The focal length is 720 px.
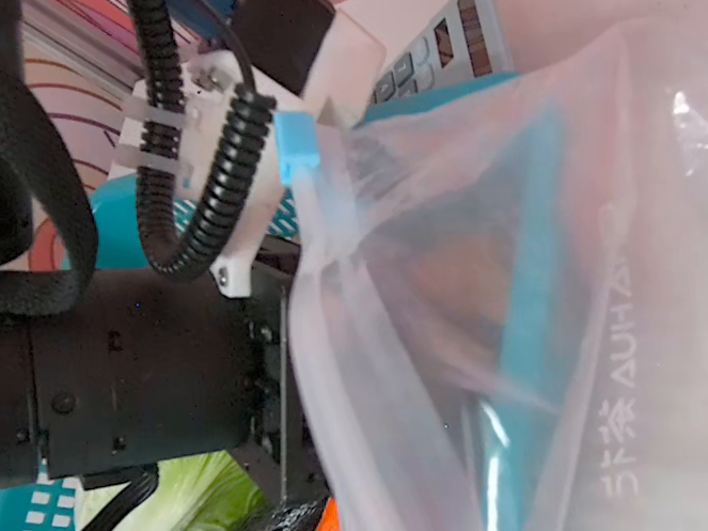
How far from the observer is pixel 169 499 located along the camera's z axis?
39.2cm

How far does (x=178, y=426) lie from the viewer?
22.1 cm

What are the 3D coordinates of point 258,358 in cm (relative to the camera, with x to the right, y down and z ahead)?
(-2.7, 2.7, 22.7)

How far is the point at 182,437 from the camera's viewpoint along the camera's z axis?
0.223 m

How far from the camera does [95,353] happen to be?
21.2cm

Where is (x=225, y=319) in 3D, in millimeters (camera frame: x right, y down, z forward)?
(-36, 17, 229)

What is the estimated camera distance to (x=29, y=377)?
0.204m

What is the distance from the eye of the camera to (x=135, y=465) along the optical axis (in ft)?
0.732

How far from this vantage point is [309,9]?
23.6cm

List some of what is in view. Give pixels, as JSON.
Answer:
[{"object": "zipper", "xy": [365, 433]}]

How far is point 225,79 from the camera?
21.2 cm
